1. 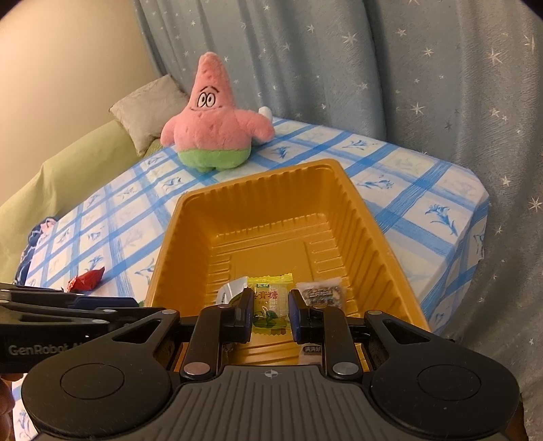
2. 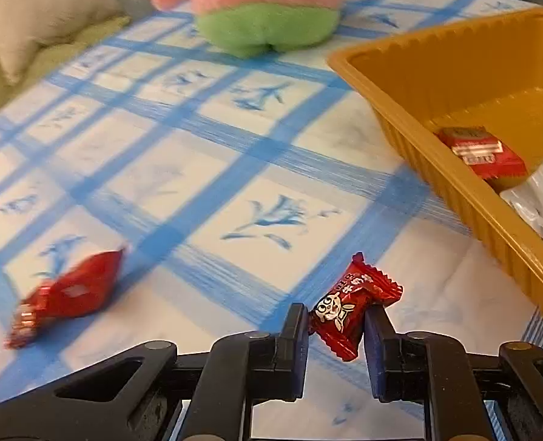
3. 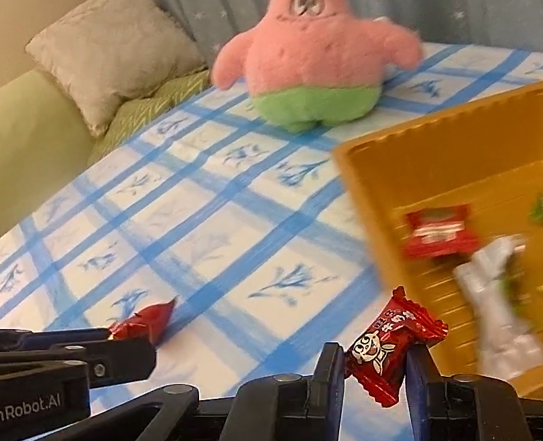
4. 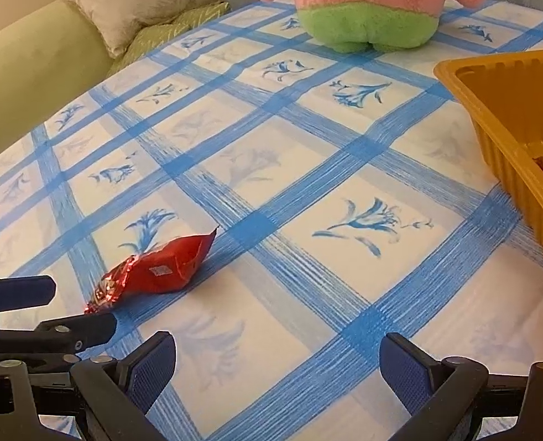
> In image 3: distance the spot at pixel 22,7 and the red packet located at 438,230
Somewhere around 1.666 m.
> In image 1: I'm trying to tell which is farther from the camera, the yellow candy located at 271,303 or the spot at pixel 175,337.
The more distant is the yellow candy located at 271,303.
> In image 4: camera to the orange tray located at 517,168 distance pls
0.164 m or so.
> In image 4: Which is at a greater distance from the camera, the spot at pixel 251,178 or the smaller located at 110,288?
Looks like the spot at pixel 251,178.
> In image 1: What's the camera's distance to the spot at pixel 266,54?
Depth: 0.618 m.
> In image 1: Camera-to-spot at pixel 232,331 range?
Its depth is about 0.090 m.
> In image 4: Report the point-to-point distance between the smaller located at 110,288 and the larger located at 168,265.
Close to 0.039 m.
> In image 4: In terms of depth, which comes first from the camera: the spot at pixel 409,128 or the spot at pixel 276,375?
the spot at pixel 276,375
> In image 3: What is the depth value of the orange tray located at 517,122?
That's 0.389 m.
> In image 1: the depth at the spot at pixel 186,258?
Depth: 0.273 m.
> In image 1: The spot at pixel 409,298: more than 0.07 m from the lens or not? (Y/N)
Y.
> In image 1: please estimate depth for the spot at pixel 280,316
It's about 0.129 m away.
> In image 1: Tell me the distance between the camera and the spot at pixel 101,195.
Its depth is about 0.611 m.
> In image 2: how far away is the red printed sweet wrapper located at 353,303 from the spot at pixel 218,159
The distance is about 0.231 m.
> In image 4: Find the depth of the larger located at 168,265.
Roughly 0.240 m.
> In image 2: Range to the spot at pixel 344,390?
Maybe 0.193 m.
